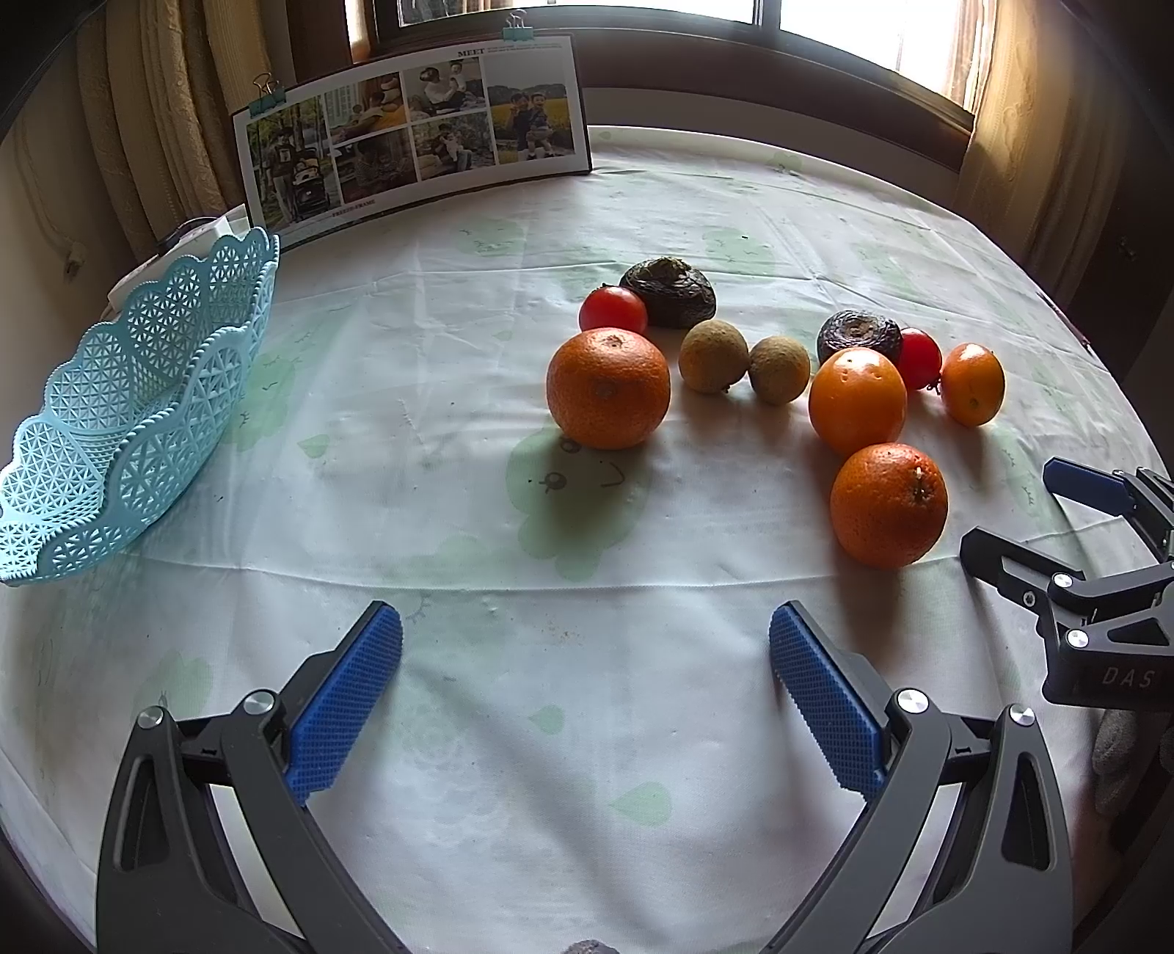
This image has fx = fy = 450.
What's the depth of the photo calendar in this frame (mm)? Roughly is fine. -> Approx. 261 mm.
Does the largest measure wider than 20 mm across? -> Yes.
